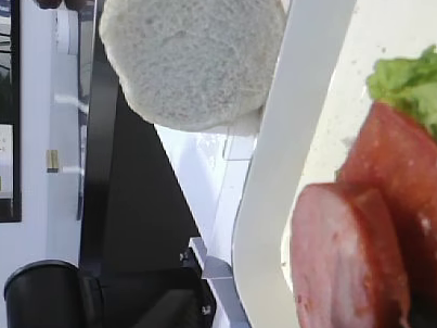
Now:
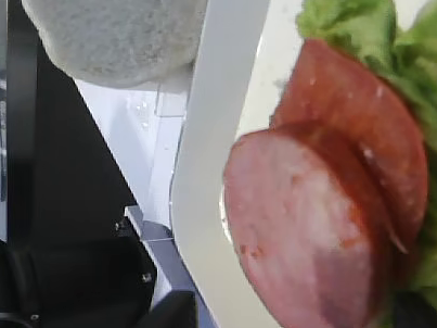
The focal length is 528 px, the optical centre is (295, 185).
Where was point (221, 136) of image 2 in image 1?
[285, 180]
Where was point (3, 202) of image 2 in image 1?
[79, 221]
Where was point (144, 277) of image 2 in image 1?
[204, 309]
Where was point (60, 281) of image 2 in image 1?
[124, 309]
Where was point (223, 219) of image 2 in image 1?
[284, 265]
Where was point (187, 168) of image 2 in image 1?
[250, 212]
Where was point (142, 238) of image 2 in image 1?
[205, 273]
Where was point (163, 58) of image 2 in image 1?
[233, 103]
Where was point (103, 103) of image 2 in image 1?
[175, 139]
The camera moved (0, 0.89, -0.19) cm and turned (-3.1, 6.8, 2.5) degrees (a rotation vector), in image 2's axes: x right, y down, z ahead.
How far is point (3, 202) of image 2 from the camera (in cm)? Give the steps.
Match in image 1: (79, 221)
Lens distortion: small
With the camera's turn undone = (79, 221) rotated by (3.1, -6.8, -2.5) degrees = (4, 205)
Disparity in y = 205 - 202 = 3 px, too small to triangulate
Estimated depth ≈ 86.6 cm
